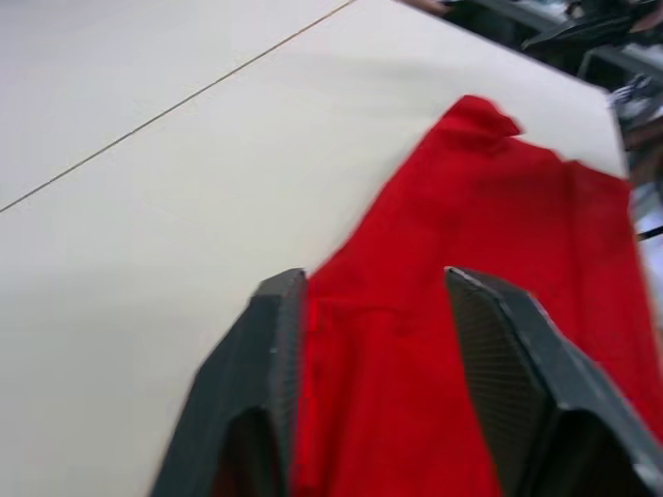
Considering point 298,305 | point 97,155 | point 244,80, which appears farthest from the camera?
point 244,80

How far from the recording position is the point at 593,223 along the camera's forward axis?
0.330 metres

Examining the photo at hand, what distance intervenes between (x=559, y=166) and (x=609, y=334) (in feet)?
0.627

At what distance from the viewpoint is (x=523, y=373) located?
63mm

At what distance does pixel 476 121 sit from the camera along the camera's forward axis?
393mm

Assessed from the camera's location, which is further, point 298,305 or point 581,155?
point 581,155

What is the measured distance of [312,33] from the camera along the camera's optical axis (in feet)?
1.524

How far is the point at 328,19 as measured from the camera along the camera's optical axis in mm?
507

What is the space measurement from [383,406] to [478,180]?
22.1 centimetres

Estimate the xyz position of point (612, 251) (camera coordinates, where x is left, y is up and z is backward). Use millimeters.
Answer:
(-217, -3, -310)

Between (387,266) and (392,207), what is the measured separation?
0.178 ft

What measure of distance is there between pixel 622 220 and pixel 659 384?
0.164 m

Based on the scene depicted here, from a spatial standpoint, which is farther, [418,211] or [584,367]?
[418,211]

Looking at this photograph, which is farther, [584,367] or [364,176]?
[364,176]

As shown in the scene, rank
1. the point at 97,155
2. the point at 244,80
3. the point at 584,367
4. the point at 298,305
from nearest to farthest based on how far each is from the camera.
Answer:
the point at 584,367 < the point at 298,305 < the point at 97,155 < the point at 244,80

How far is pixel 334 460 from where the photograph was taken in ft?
0.520

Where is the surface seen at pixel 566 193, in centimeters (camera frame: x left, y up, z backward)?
(-20.6, 4.7, -35.3)

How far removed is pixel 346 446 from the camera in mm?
162

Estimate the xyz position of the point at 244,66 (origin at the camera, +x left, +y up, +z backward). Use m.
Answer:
(0.081, 0.169, -0.379)

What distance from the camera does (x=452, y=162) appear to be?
0.342 meters

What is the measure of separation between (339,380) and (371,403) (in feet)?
0.057

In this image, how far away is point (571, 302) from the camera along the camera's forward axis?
263mm

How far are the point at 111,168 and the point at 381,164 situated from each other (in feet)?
0.623
